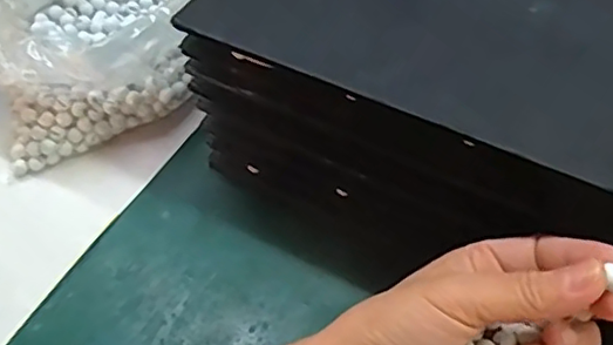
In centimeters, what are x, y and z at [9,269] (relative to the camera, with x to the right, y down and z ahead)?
(-16.6, 5.4, 39.8)

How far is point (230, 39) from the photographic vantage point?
328mm

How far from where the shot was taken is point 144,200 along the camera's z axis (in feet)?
1.38

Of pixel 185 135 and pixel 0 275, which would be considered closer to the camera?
pixel 0 275

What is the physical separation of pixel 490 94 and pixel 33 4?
0.31 metres

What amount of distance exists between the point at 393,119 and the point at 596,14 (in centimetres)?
11.1

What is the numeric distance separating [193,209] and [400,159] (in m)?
0.14

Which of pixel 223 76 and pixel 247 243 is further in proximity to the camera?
pixel 247 243

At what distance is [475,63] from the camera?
30.7 cm

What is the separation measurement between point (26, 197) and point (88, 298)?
86mm

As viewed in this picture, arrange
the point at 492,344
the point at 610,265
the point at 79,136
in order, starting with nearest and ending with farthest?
the point at 610,265, the point at 492,344, the point at 79,136

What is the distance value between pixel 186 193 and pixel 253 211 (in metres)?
0.04

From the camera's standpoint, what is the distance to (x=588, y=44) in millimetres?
307

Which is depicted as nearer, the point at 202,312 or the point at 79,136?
the point at 202,312

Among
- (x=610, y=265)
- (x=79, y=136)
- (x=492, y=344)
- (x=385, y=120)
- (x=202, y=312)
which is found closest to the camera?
(x=610, y=265)

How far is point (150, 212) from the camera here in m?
0.41

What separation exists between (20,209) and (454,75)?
27.4 cm

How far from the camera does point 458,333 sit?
0.26 metres

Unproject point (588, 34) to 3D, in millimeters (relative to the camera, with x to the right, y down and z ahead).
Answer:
(133, -65, 311)

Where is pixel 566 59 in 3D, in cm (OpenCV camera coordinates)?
(11.9, -5.2, 30.3)

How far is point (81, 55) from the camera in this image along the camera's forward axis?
1.263 ft

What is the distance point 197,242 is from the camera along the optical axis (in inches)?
15.82

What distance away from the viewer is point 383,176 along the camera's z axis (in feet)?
1.16
